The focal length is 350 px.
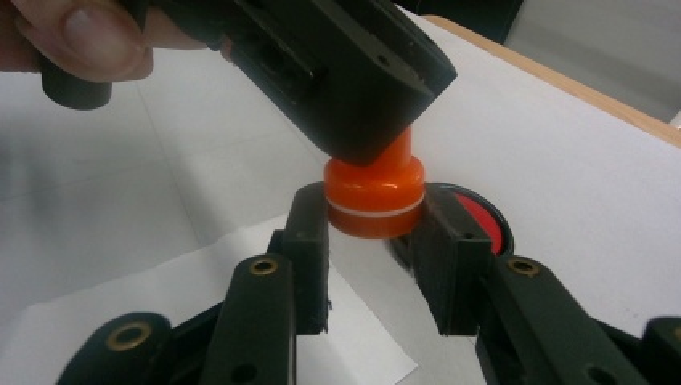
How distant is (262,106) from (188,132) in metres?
0.063

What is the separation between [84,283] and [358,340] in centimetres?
12.9

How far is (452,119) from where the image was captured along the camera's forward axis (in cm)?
30.2

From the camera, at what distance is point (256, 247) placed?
185 mm

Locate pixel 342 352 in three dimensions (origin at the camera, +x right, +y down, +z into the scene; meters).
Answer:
(0.001, 0.069, 0.150)

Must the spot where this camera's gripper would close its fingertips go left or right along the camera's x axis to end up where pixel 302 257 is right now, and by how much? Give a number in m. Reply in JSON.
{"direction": "left", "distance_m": 0.016}

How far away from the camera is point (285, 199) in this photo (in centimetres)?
21.2

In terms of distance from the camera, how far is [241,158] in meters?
0.236

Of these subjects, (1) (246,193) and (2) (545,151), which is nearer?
(1) (246,193)

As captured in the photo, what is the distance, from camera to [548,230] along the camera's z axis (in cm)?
21.6

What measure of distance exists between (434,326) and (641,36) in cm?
157.4

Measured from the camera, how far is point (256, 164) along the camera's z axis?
0.766 ft

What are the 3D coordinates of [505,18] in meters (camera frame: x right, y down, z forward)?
(0.740, -0.779, 1.553)

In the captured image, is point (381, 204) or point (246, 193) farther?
point (246, 193)

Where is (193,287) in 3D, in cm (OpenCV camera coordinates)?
(-6.9, 4.6, 16.5)

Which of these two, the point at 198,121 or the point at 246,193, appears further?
the point at 198,121

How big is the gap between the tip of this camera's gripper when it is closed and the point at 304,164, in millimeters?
133

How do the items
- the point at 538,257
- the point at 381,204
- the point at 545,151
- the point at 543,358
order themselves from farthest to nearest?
the point at 545,151 → the point at 538,257 → the point at 381,204 → the point at 543,358

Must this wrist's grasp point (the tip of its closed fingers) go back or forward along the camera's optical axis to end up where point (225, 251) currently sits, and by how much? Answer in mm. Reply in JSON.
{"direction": "forward", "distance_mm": 69}

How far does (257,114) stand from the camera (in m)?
0.277

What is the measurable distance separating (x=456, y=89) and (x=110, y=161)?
0.302 metres

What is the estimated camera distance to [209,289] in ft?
0.540

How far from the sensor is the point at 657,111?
48.86 inches

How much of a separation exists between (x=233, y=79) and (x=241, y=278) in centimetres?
28.5

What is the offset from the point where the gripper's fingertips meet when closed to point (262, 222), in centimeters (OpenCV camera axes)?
(-5.3, 1.1, 8.6)

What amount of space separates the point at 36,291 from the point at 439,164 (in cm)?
23.9

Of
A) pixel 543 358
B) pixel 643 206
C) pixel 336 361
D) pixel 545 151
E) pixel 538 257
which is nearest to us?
pixel 543 358
